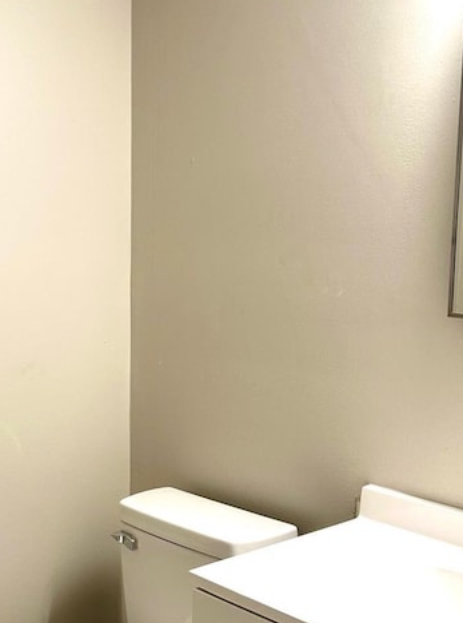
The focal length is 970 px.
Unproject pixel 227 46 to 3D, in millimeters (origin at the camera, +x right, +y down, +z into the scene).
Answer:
(-10, -570, 2175)

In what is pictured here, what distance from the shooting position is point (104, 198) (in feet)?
7.87

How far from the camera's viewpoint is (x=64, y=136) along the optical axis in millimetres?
2302

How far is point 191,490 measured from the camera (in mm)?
2327

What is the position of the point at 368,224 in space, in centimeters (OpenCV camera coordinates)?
(26, -16, 192)

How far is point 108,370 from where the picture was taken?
2444 millimetres

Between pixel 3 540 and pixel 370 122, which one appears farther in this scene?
pixel 3 540

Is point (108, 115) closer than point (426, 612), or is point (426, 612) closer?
point (426, 612)

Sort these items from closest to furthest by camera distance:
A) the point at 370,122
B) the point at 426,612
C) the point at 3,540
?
the point at 426,612
the point at 370,122
the point at 3,540

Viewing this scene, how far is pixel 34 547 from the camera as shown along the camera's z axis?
2.31 m

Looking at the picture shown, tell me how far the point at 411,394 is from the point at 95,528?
99 cm

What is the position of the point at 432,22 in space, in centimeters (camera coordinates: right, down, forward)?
(35, -50, 179)

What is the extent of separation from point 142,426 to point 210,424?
0.27 meters

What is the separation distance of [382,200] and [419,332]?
0.26m

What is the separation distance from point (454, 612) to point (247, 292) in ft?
2.79

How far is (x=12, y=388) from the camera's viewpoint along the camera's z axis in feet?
7.34

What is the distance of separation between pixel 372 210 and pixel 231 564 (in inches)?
29.0

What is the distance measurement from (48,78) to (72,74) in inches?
2.7

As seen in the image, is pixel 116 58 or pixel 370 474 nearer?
pixel 370 474

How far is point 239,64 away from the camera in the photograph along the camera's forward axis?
2.15 metres

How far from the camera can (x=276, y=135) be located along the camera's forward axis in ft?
6.81

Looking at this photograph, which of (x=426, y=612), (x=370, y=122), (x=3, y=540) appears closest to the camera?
(x=426, y=612)

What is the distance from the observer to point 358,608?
1.56 m
